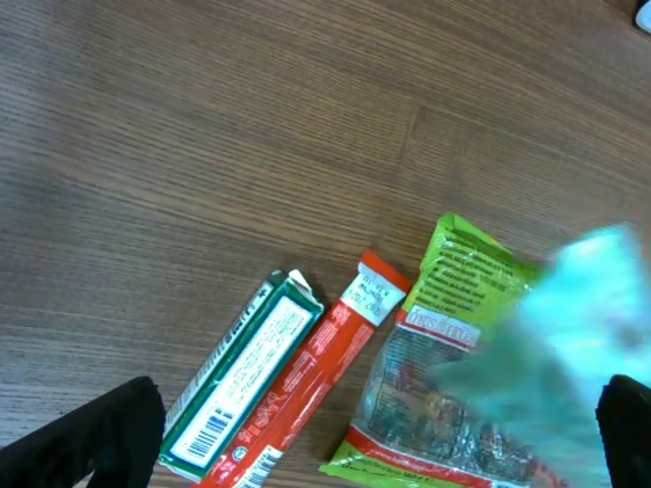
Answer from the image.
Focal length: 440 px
[request] If I crop a thin strip at a time from the right side, which of the packet at column 419, row 442 or the barcode at column 266, row 460 stays in the picture longer?
[reply] The barcode.
[request] If the image were wrongly displayed as its mirror image, which way would one look from the packet at column 419, row 442 to find the barcode at column 266, row 460, right or left?
[reply] Right.
